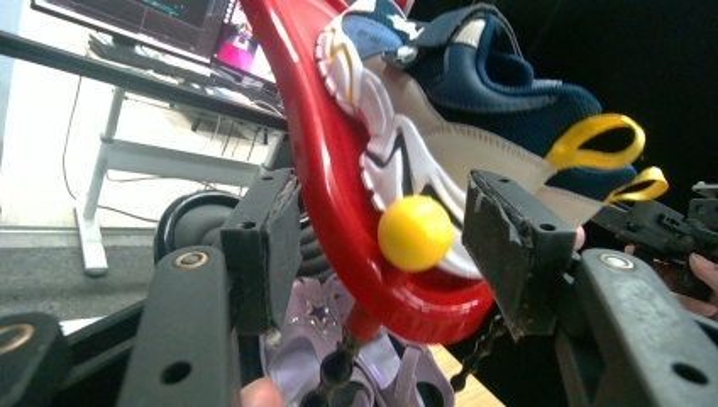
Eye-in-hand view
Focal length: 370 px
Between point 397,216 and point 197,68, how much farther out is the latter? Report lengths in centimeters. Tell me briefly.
The additional distance from the camera to point 197,68, beyond point 397,216, is 138.9 centimetres.
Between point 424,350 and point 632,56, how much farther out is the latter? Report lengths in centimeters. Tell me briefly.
The additional distance from the camera to point 632,56, beyond point 424,350, is 68.6 centimetres.
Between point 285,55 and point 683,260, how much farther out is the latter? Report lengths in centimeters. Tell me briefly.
The additional distance from the camera to point 683,260, beyond point 285,55, is 11.1 centimetres.
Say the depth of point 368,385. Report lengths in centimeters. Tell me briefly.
The camera sees point 368,385 at a depth of 35.0 centimetres.
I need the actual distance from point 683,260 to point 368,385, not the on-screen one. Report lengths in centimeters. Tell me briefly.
Going straight from point 683,260 to point 368,385 covers 30.9 centimetres.
